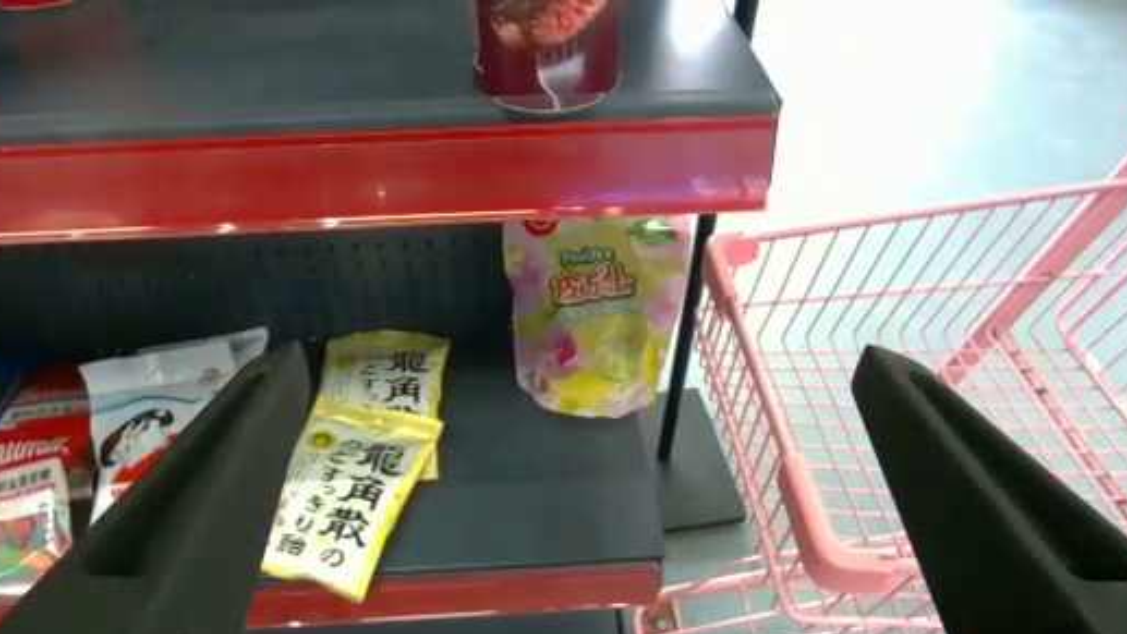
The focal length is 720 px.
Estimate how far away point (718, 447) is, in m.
1.320
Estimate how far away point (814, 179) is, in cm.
213.1
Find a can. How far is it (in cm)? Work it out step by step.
Location: (548, 66)
Endpoints: (476, 58), (620, 58)
Size in the image = 620 - 476 = 144 px
Real size ~ 5.9 cm
Distance = focal length * real size / size in the image = 720 * 5.9 / 144 = 29.5 cm
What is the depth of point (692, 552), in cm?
121.2
